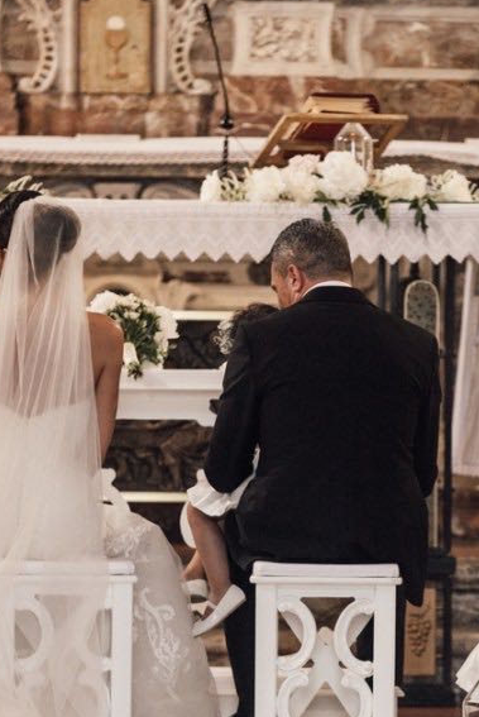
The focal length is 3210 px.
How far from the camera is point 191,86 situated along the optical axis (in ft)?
58.0

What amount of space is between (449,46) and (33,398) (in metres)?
8.93

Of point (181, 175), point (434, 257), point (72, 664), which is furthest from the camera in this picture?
point (181, 175)

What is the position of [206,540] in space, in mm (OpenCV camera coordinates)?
(-101, 556, 9818)

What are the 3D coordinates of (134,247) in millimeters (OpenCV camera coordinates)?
(-394, -418, 12096)

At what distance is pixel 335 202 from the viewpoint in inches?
455

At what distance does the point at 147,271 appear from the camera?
16.8m

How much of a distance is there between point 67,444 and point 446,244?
102 inches

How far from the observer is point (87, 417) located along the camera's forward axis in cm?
949

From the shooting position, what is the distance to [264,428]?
948 cm

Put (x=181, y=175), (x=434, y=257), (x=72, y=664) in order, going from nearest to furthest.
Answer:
(x=72, y=664) < (x=434, y=257) < (x=181, y=175)

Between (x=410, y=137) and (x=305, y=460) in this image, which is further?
(x=410, y=137)

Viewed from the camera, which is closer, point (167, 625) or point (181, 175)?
point (167, 625)

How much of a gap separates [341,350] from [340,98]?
314 centimetres

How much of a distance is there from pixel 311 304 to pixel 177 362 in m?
5.32

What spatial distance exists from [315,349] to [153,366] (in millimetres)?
2054

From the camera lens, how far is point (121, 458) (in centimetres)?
1537

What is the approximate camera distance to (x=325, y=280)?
9602 millimetres

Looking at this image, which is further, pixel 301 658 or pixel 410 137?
pixel 410 137

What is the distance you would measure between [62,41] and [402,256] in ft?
20.7

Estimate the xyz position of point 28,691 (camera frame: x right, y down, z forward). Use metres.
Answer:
(-0.59, 0.93, 9.01)

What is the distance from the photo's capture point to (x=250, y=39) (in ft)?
58.5

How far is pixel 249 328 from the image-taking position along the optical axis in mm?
9494
